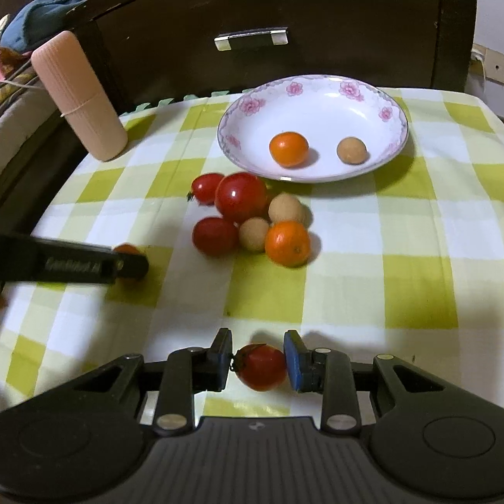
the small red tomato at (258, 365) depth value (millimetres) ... 126
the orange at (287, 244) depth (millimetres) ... 188
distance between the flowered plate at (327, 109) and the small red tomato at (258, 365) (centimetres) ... 27.4
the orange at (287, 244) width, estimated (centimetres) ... 3.1
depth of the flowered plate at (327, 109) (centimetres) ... 27.4
